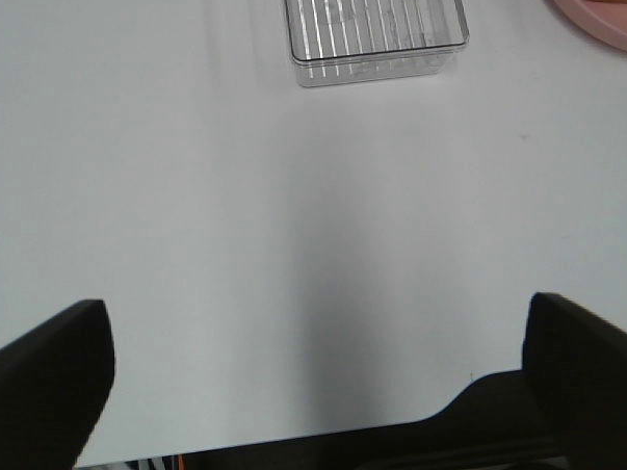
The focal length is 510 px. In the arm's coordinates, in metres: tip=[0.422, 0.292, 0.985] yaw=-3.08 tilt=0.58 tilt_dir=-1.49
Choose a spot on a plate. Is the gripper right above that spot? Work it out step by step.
Plate: at (624, 25)
Going straight down, the gripper lands at: (313, 318)
Offset right in the image ≈ 0.252 m
Offset up in the image ≈ 0.239 m
Image right, in the arm's axes = (cos(yaw), sin(yaw)) = (cos(-3.08), sin(-3.08)) = (-0.998, -0.062)
Image up, in the arm's axes = (-sin(yaw), cos(yaw)) = (0.062, -0.998)
Move = offset right × image right + offset up × image up = 0.252 × (-0.998, -0.062) + 0.239 × (0.062, -0.998) = (-0.237, -0.254) m
Target = tip + move = (0.422, 0.292) + (-0.237, -0.254) = (0.185, 0.038) m
Distance to move = √((-0.237)² + (-0.254)²) = 0.347 m
Lined up (within 0.02 m)? 0.347 ≥ 0.02, so no
